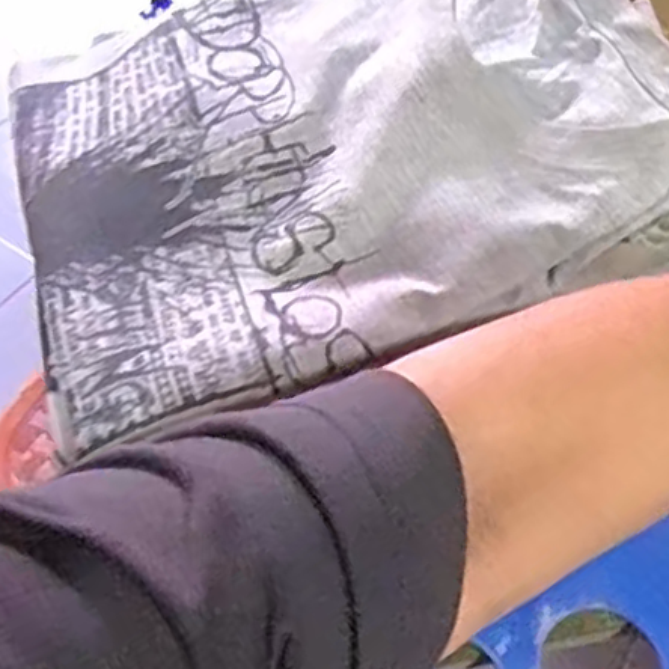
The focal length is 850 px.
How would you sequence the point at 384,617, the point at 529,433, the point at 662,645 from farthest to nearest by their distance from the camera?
the point at 662,645
the point at 529,433
the point at 384,617

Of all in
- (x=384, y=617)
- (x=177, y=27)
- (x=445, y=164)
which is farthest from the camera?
(x=177, y=27)

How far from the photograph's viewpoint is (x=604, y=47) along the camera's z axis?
320mm

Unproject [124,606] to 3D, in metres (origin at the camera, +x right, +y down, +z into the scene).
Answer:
(-0.038, 0.049, 0.164)

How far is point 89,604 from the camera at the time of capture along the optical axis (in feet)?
0.533

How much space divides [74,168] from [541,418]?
240mm

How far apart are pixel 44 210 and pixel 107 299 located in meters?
0.055

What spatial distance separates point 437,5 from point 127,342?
0.193 metres

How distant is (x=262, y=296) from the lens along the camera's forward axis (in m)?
0.329

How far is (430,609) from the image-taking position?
20.1cm

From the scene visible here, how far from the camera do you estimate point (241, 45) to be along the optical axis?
1.284 feet

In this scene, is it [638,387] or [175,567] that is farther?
[638,387]

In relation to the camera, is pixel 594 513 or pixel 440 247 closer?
pixel 594 513

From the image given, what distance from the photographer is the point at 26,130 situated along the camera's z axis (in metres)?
0.385

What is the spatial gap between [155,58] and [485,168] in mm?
168

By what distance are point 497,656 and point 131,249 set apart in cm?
20.2

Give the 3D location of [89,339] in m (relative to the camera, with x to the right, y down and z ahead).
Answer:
(-0.089, 0.001, 0.322)

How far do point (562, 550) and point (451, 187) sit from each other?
0.151m

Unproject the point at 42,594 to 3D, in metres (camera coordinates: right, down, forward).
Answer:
(-0.051, 0.046, 0.162)

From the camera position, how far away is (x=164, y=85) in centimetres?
37.9

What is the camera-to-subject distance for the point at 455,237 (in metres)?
0.317

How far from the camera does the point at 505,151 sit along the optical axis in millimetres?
323

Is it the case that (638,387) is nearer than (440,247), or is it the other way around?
(638,387)
